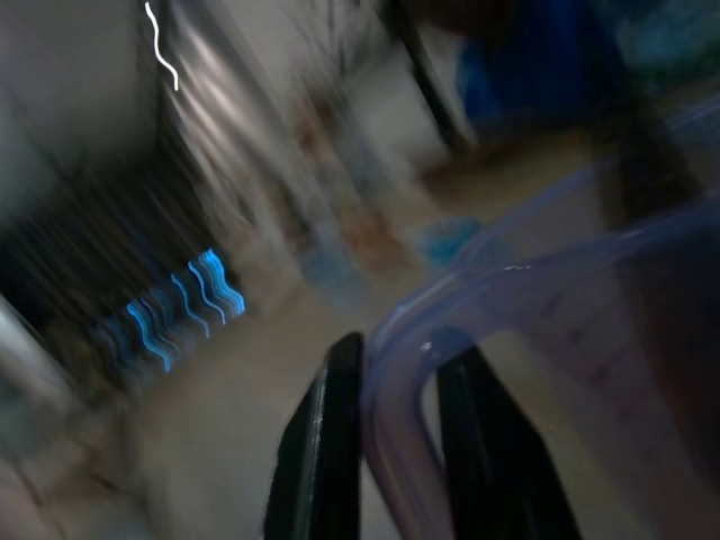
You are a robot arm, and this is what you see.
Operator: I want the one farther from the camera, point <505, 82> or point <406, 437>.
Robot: point <505, 82>
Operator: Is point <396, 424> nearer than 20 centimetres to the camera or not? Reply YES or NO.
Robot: YES
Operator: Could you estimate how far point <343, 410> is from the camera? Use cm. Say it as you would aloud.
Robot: seven centimetres
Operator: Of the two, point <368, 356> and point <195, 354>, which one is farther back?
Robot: point <195, 354>
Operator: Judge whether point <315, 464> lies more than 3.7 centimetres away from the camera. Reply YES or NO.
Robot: YES
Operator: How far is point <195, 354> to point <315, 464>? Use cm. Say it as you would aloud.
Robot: eighty-one centimetres
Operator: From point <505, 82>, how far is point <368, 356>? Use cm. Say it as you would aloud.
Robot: eighty-nine centimetres
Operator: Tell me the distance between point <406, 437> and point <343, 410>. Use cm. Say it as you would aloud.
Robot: two centimetres
